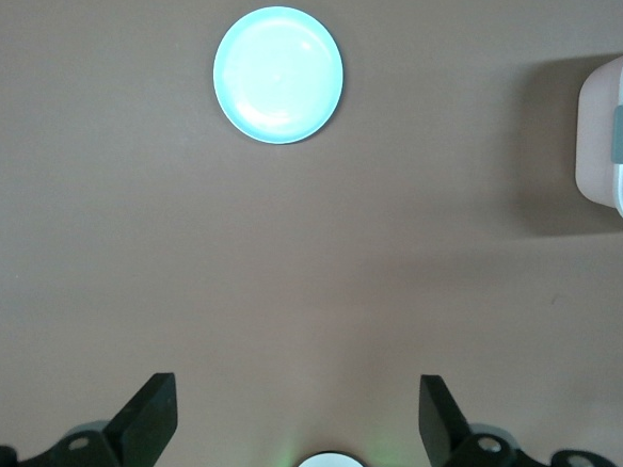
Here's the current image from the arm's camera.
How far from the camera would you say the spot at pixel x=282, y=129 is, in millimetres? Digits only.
616
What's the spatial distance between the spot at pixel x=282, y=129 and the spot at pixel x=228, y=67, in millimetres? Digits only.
115
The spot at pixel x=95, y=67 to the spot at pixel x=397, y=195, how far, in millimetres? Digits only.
490
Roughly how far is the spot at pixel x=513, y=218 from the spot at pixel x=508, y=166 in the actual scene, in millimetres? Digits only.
79
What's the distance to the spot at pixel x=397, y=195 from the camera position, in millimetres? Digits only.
631
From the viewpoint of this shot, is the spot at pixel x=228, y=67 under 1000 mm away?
yep
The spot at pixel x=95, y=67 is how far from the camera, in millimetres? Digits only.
623
